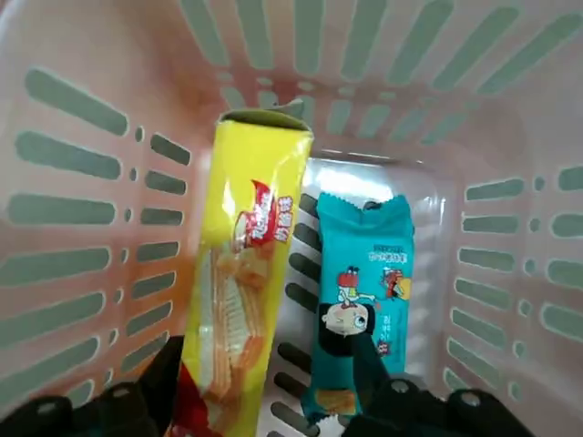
Centering the tool tip on the pink basket at [82, 191] calls for a sideways translation of 60 mm left.
